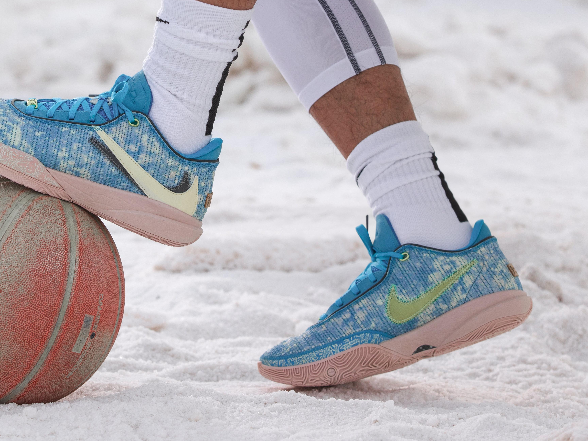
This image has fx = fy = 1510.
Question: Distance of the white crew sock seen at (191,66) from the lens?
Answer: Estimated at 5.1 ft.

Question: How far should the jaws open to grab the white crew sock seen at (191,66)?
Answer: Around 0.3 ft across.

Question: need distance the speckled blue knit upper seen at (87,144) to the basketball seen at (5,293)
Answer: I get 0.6 ft.

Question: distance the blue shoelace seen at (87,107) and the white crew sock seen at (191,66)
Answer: Somewhere around 0.4 ft.

